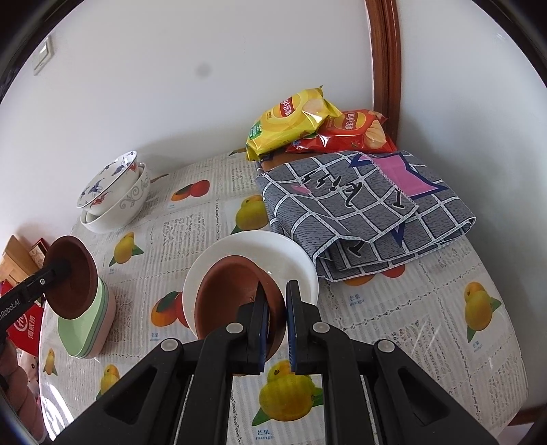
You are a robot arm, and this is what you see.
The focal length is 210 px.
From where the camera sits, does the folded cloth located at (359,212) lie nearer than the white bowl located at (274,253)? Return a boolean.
false
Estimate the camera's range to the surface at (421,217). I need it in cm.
Roughly 22.6cm.
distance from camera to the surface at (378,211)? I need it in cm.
Somewhere near 24.3cm.
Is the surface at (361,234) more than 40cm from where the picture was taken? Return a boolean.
false
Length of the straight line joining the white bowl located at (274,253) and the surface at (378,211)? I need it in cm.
I get 14.3cm.
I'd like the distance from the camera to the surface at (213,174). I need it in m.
About 0.410m.
